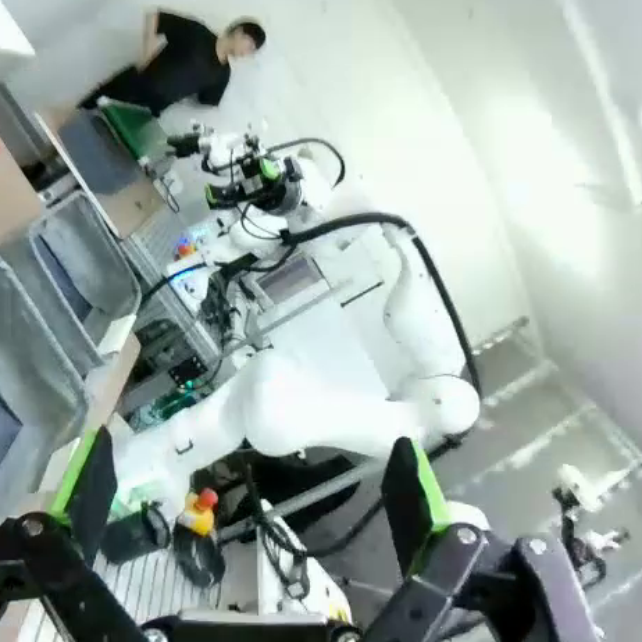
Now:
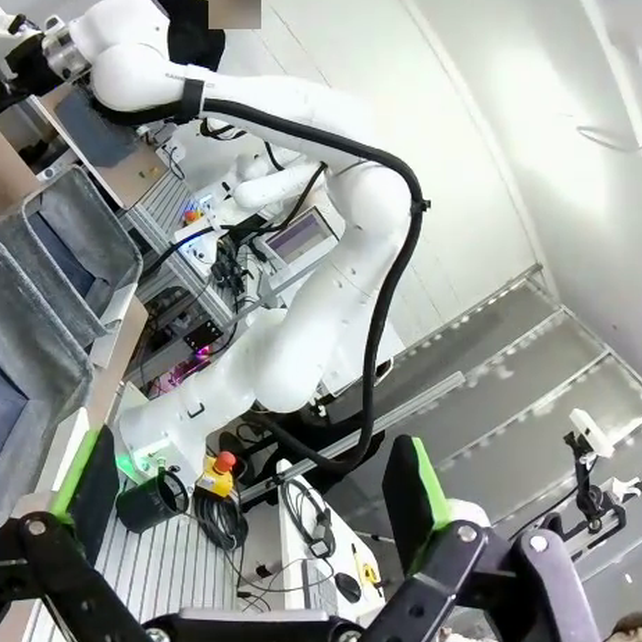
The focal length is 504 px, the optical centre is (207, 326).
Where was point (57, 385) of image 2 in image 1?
[52, 413]
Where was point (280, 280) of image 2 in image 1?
[267, 319]
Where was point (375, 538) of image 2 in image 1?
[347, 582]
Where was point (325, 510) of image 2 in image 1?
[302, 552]
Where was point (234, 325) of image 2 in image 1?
[219, 362]
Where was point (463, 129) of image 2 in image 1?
[459, 181]
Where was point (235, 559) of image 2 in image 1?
[211, 596]
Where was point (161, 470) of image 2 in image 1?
[144, 505]
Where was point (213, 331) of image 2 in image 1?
[198, 366]
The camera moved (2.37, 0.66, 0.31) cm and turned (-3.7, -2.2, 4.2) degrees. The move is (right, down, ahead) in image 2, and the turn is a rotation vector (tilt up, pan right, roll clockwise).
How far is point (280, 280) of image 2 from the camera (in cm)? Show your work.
Match in image 1: (267, 319)
Lens distortion: small
With the camera's turn undone = (267, 319) rotated by (3.7, 2.2, -4.2) degrees = (285, 281)
Disparity in x = 285 - 280 = 5 px, too small to triangulate
Estimated depth ≈ 144.9 cm
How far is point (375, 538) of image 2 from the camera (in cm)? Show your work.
Match in image 1: (347, 582)
Lens distortion: too large to triangulate
Estimated depth ≈ 198.6 cm
